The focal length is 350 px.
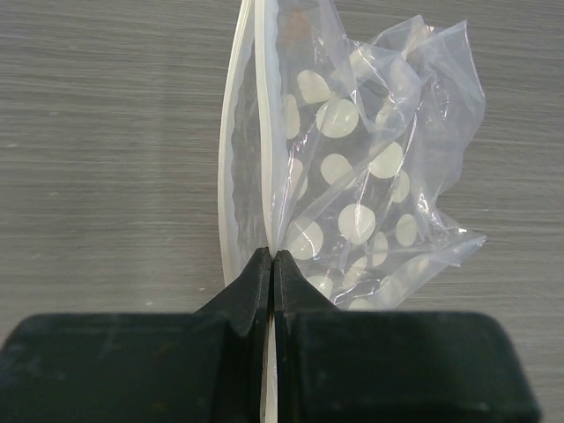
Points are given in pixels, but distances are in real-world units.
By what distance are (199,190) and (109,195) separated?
76 mm

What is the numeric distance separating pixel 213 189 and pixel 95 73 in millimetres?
148

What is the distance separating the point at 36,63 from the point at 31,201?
4.84 inches

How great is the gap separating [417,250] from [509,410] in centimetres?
29.7

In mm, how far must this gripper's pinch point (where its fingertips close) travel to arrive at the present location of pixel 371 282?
173

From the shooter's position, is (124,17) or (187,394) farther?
(124,17)

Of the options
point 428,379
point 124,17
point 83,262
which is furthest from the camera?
point 124,17

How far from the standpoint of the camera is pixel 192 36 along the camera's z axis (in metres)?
0.322

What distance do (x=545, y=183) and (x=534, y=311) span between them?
13.0 cm

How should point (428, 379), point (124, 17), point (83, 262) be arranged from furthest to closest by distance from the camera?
point (124, 17), point (83, 262), point (428, 379)

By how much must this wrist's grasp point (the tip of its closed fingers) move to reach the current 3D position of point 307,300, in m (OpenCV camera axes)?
(0.010, 0.004, -0.059)

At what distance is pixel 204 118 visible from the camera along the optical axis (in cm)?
31.4

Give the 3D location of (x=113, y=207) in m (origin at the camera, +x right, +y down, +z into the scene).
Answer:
(-0.140, -0.007, 0.294)

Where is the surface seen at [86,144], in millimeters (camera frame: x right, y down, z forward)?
(-165, -62, 298)

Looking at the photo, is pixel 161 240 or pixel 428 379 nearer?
pixel 428 379

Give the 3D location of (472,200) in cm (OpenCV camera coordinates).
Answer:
(19.3, -1.5, 33.9)

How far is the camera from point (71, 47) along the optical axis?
30.6 cm

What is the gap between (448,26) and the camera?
358mm

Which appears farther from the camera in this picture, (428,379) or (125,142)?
(125,142)

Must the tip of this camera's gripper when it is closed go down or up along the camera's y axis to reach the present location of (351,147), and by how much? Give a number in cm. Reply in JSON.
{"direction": "up", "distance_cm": 7.1}

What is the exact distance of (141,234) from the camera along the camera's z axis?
29.4cm

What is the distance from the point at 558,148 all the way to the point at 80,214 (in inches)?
18.51

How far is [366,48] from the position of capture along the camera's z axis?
0.339 m

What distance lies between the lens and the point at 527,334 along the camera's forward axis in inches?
12.96

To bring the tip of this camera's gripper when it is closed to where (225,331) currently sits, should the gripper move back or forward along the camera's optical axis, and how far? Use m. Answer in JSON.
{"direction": "back", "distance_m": 0.107}

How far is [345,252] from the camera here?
0.921 feet

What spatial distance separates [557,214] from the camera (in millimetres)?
349
